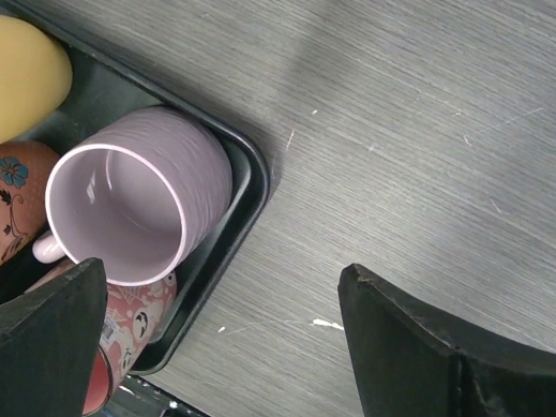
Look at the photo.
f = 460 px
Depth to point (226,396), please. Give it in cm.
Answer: about 41.3 cm
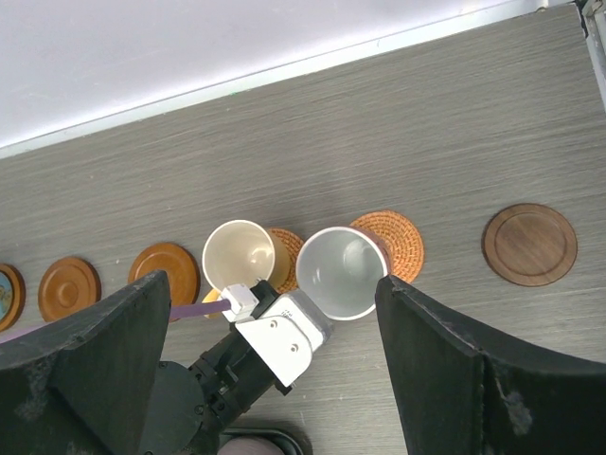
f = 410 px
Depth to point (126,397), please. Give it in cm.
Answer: about 10.5 cm
